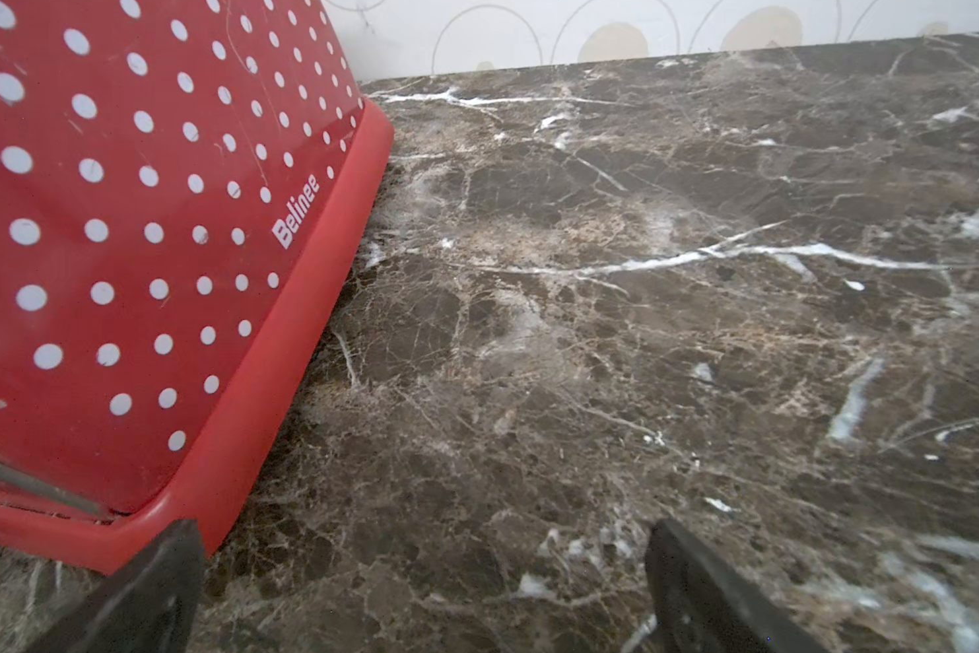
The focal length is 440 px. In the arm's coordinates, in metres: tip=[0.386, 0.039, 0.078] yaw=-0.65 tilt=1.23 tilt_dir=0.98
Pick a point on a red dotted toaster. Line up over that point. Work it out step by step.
Red dotted toaster: pixel (71, 171)
Where the gripper would land: (461, 612)
Gap right in the image ≈ -0.091 m
Gap up in the image ≈ 0.079 m
Image right, in the arm's axes = (cos(yaw), sin(yaw)) = (cos(-0.65), sin(-0.65)) = (0.796, -0.605)
Image up, in the arm's axes = (-sin(yaw), cos(yaw)) = (0.605, 0.796)
Move = gap right · image right + gap up · image up = -0.091 · (0.796, -0.605) + 0.079 · (0.605, 0.796) = (-0.025, 0.118) m
Target = tip + move = (0.386, 0.039) + (-0.025, 0.118) = (0.361, 0.157) m
Length of the move = √((-0.025)² + 0.118²) = 0.121 m
Lined up before moving (within 0.02 m)? 0.121 ≥ 0.02, so no
